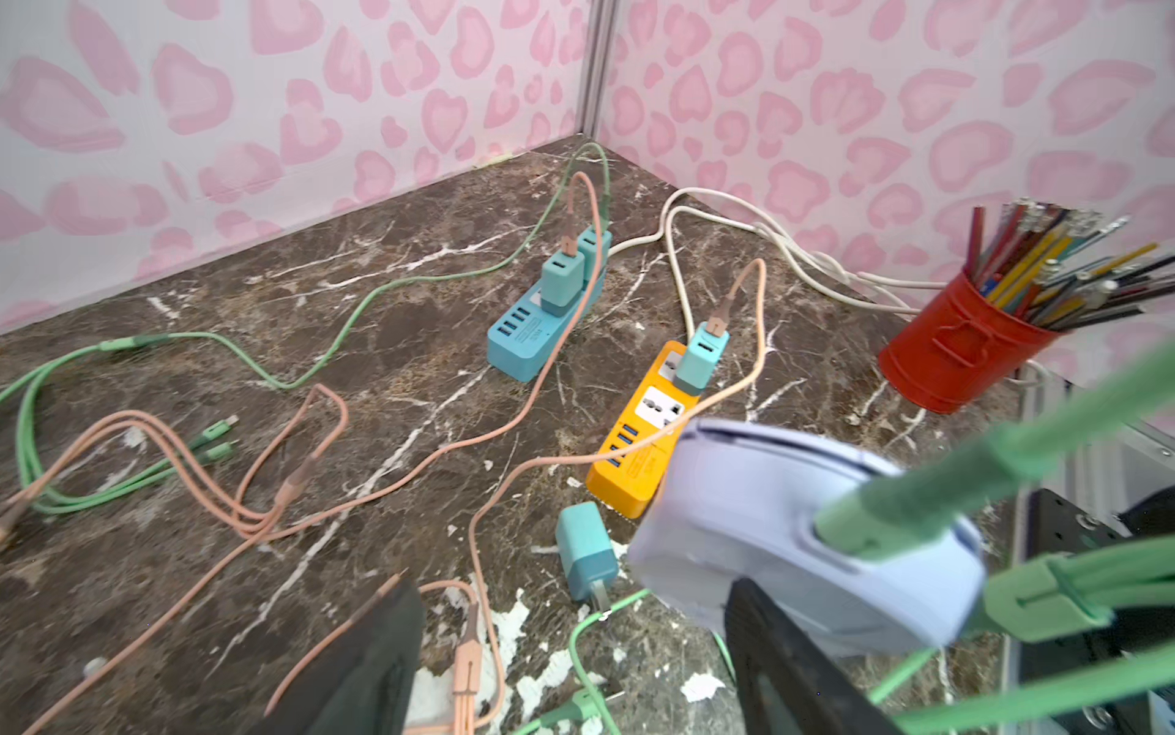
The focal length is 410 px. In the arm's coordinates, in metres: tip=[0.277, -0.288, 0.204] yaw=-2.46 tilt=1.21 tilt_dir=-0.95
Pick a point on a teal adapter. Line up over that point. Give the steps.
Teal adapter: at (581, 534)
Spot straight below the gripper: (520, 699)
Offset right in the image: about 0.029 m
Offset up in the image: about 0.076 m
Image right, in the arm's axes = (cos(yaw), sin(yaw)) = (cos(-2.46), sin(-2.46)) = (-0.777, -0.630)
Image up, in the arm's axes = (-sin(yaw), cos(yaw)) = (0.630, -0.777)
Move = offset right * image right + offset up * image up = 0.029 * (-0.777, -0.630) + 0.076 * (0.630, -0.777) = (0.025, -0.077) m
New position = tip + move = (0.277, -0.288) + (0.025, -0.077) = (0.302, -0.365) m
Distance to move = sqrt(0.025^2 + (-0.077)^2) = 0.081 m
Lined up to begin with (within 0.02 m)? 0.081 >= 0.02, so no
